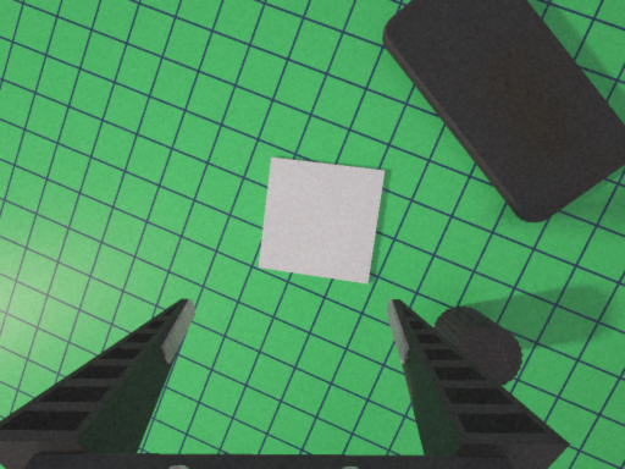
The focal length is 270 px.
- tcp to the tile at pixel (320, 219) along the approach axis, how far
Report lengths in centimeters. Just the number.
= 7.5
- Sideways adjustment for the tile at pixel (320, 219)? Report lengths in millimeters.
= right: 14
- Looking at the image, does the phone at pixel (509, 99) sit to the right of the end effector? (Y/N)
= Y.
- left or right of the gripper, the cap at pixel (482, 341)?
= right
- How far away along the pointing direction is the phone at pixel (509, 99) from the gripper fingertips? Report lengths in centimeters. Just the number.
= 9.1
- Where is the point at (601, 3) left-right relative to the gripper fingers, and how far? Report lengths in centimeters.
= right: 17.3
